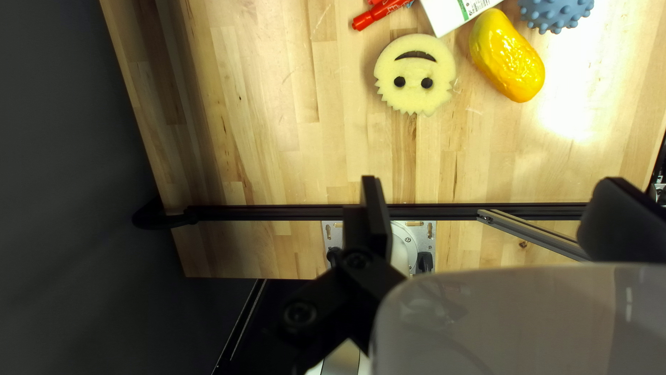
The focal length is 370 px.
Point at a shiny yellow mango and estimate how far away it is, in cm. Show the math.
Pixel: (507, 60)
Edge pixels: (475, 22), (536, 93)
Apparent size = sqrt((536 - 475)^2 + (93 - 22)^2) = 94 px
Real size: about 11.4 cm
Depth = focal length * real size / apparent size = 370 * 11.4 / 94 = 44.9 cm
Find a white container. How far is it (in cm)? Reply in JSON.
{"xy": [442, 16], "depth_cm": 44.0}
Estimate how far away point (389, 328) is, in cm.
7.0
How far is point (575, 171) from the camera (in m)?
0.530
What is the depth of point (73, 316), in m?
0.514
